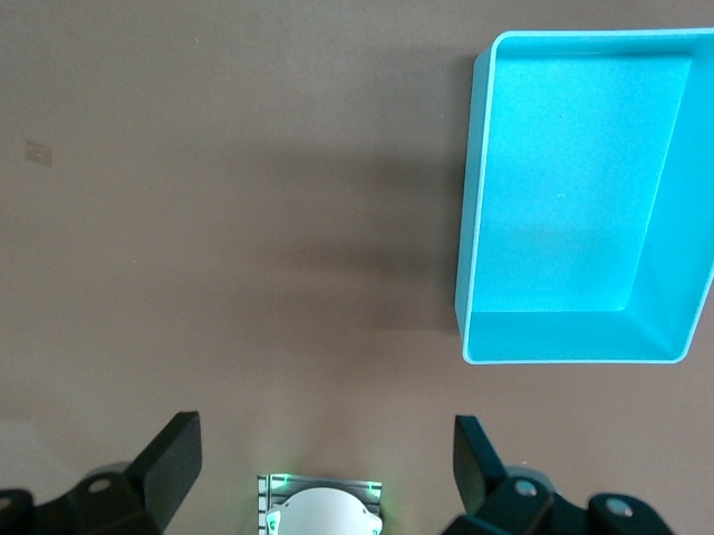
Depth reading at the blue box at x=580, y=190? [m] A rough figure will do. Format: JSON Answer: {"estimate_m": 0.49}
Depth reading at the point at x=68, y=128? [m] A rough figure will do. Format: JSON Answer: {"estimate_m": 0.47}
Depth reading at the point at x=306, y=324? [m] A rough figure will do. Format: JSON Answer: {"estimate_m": 0.57}
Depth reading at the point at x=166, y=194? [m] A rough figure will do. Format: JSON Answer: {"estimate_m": 0.50}
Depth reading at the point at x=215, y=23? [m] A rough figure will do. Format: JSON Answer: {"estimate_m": 0.43}
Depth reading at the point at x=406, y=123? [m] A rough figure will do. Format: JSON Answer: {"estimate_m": 0.47}
